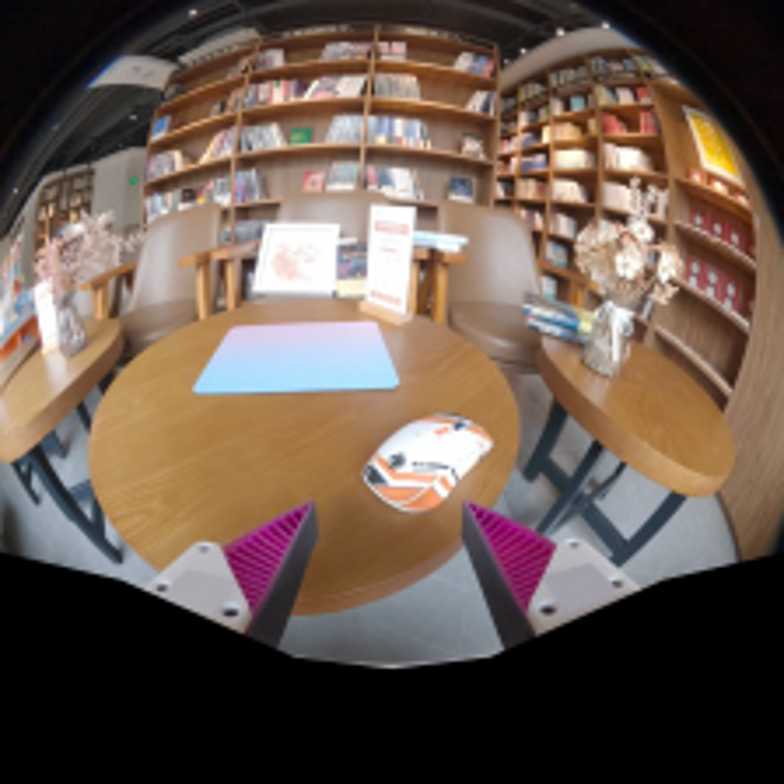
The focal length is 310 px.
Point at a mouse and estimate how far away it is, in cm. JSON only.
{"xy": [421, 463], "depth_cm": 23.0}
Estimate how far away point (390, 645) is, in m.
0.457
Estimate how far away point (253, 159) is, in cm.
149.1
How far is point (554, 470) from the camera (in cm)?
80.2
